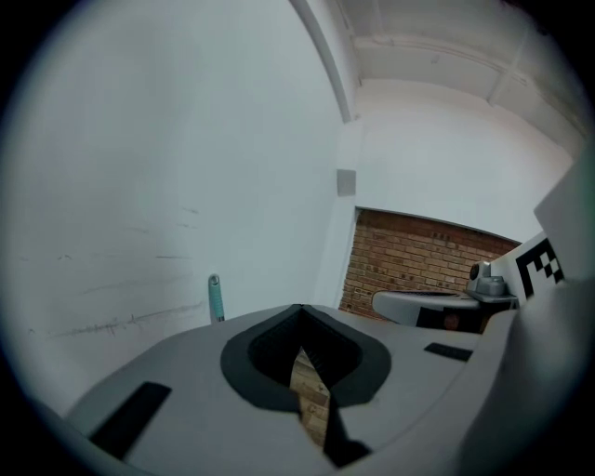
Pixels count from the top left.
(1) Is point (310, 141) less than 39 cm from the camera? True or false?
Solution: false
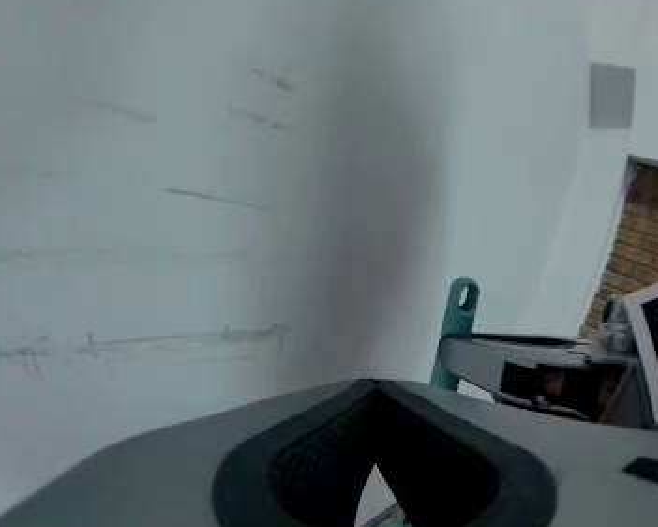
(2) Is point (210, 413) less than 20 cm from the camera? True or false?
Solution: false
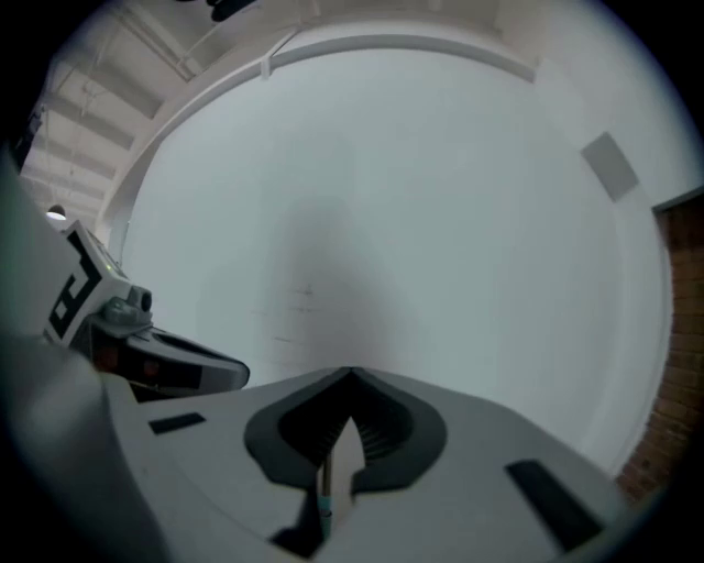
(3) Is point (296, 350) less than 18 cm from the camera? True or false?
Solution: false
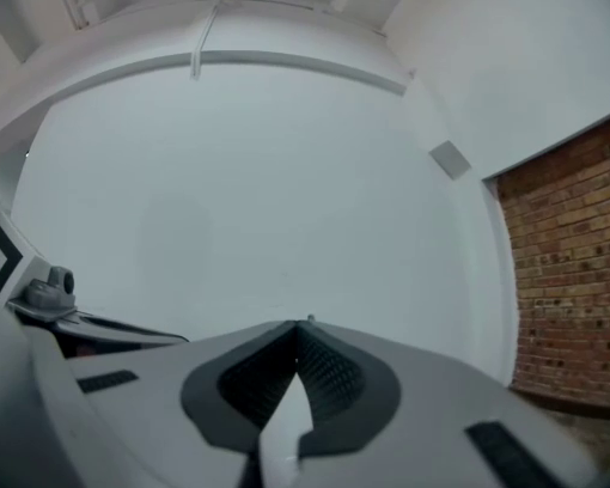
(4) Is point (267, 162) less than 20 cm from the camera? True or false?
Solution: false
